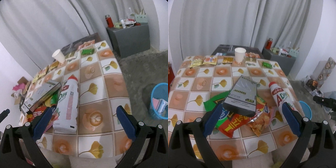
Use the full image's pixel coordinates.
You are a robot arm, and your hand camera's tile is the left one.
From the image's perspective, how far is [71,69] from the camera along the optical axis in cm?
41.6

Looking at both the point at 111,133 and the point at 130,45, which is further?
the point at 130,45

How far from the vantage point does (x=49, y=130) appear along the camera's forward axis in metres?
0.241

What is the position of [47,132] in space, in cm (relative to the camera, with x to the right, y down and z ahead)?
(-13.7, 18.2, 23.7)

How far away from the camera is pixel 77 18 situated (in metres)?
0.727

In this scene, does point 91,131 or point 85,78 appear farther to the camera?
point 85,78

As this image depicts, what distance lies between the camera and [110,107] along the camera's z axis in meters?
0.204

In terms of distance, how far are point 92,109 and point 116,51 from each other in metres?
1.088

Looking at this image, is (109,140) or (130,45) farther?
(130,45)

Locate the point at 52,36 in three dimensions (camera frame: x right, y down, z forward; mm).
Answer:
(-464, -711, 963)

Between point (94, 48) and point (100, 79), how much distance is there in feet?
0.810

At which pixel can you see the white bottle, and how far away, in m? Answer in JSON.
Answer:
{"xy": [70, 103], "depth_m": 0.207}

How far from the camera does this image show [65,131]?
0.574 ft

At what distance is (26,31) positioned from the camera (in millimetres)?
794

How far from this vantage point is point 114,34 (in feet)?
2.433

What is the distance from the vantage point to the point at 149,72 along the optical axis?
65.1cm

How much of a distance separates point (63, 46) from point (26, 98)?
0.926 meters

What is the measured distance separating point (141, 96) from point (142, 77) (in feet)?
0.739

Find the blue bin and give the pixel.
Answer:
(164, 101)
